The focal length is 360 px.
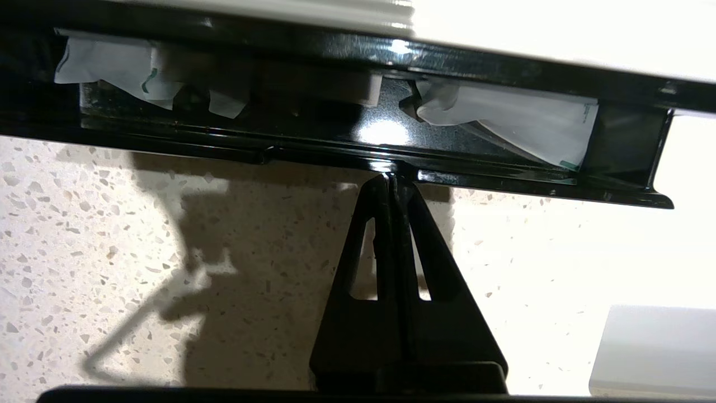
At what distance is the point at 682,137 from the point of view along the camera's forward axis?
6.83 inches

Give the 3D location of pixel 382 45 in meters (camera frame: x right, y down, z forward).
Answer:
(0.006, -0.040, 0.089)

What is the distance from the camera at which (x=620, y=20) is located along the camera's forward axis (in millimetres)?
92

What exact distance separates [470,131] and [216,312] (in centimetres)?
14.0

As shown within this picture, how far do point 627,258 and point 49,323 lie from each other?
0.936ft

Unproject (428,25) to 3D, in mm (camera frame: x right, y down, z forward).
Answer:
(17, -44, 88)

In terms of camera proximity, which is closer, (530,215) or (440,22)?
(440,22)

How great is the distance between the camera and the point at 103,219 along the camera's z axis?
0.521ft

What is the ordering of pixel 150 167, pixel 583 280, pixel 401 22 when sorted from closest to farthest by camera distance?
pixel 401 22, pixel 150 167, pixel 583 280

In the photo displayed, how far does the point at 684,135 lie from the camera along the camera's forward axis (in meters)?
0.173

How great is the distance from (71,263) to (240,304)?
77 millimetres

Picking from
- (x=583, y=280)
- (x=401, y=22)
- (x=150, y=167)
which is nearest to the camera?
(x=401, y=22)

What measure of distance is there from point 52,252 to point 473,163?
0.185 m

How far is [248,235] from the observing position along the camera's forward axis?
16.5cm

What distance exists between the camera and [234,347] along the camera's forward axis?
0.579ft

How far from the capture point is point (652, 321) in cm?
19.7

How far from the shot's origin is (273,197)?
163 millimetres

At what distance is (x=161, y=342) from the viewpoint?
0.173m

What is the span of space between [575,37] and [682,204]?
0.147 m

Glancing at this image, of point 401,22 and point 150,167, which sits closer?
point 401,22

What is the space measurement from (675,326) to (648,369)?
2.9 cm

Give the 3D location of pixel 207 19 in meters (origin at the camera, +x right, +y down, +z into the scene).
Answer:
(-0.036, -0.044, 0.084)

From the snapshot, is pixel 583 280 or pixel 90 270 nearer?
pixel 90 270
